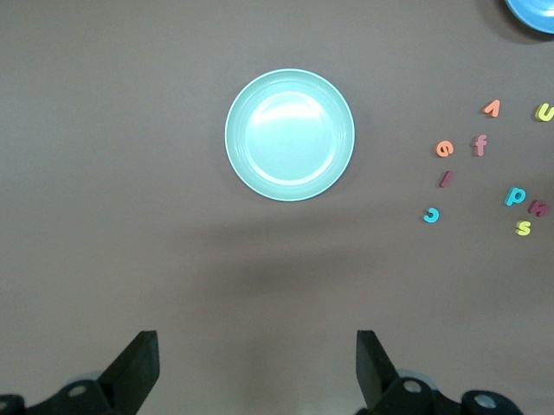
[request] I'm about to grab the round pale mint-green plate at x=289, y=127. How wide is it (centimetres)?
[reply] 19.6
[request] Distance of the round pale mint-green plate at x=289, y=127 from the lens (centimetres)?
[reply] 52.5
